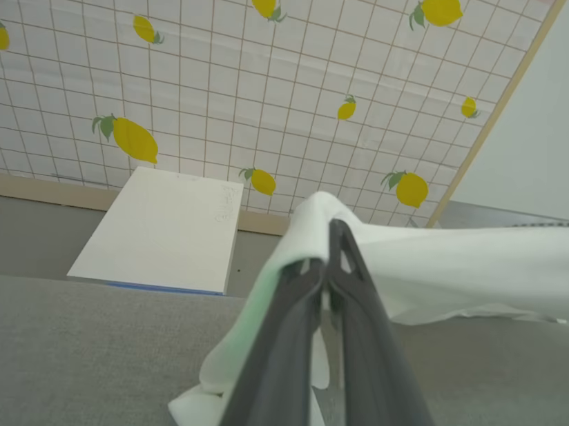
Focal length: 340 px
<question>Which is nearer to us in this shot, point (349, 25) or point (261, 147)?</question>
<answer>point (349, 25)</answer>
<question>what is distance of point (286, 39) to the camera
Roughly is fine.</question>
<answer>approximately 22 in</answer>
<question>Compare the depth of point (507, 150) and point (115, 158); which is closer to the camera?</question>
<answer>point (115, 158)</answer>
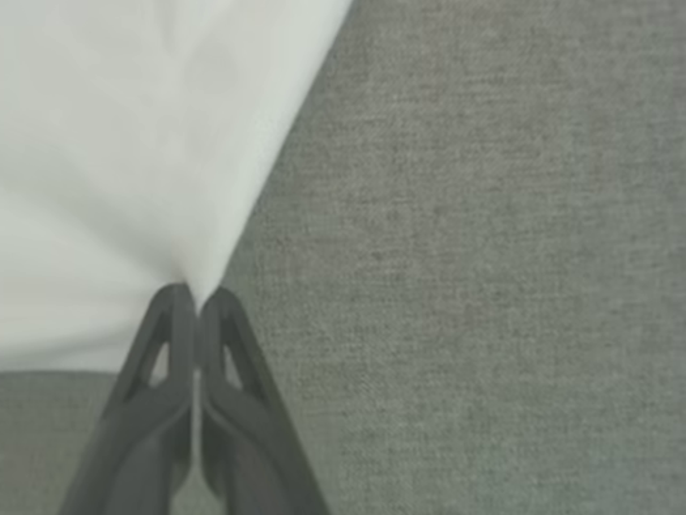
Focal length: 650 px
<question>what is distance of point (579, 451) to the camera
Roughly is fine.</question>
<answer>approximately 6 in</answer>
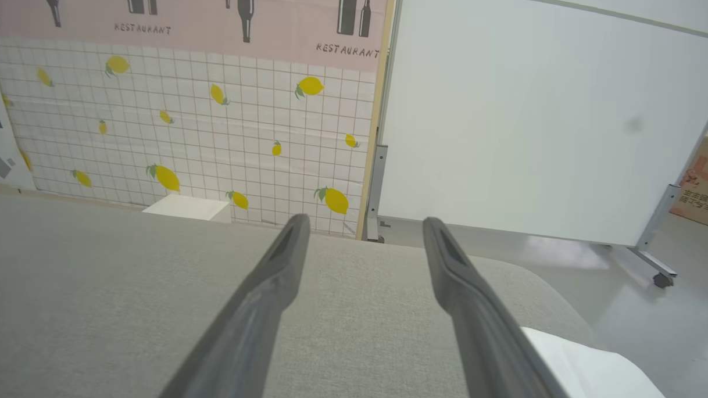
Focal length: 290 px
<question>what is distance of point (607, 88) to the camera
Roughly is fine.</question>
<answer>approximately 35 in</answer>
